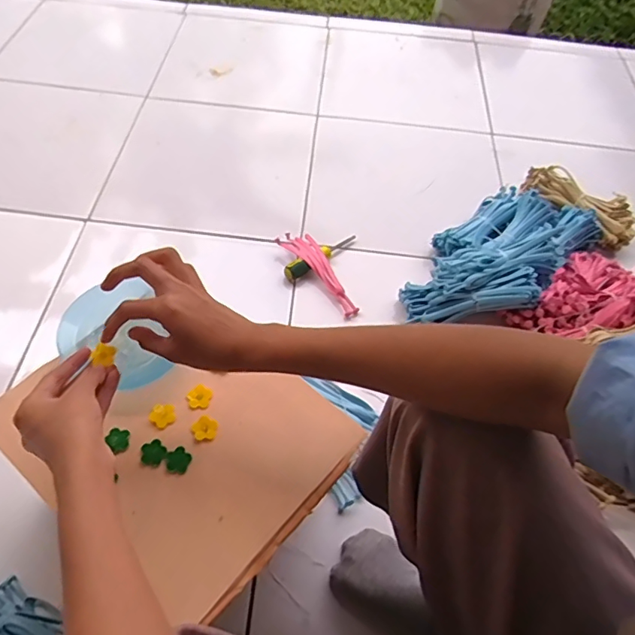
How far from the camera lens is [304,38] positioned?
4.242 ft

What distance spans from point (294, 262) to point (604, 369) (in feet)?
2.038

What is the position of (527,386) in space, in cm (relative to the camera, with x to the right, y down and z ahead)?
(12.4, 4.1, 31.9)

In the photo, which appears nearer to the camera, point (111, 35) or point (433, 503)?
point (433, 503)

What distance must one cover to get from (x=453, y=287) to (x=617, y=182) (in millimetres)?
648

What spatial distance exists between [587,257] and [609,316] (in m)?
0.168

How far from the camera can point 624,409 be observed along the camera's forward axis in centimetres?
27.3

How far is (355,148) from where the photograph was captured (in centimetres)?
109.7

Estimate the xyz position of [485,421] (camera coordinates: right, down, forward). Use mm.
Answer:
(110, 68, 353)

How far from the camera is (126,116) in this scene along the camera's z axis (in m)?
1.116

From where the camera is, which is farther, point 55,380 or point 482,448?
point 55,380

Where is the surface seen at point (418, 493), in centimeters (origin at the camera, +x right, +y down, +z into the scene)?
(7.3, 12.8, 38.6)

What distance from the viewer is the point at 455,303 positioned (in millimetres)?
820

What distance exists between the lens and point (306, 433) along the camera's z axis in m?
0.476

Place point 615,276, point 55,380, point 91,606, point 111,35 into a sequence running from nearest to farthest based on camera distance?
point 91,606 → point 55,380 → point 615,276 → point 111,35

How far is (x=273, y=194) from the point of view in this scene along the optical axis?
2.048 meters

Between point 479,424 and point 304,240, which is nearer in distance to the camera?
point 479,424

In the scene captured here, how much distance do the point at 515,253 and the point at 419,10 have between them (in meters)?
1.456

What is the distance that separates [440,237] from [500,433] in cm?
59.7

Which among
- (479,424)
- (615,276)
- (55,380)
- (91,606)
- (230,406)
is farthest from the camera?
(615,276)

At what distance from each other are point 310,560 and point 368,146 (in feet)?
2.613

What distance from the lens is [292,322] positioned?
2.815 feet

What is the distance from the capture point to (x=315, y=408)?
1.600 ft
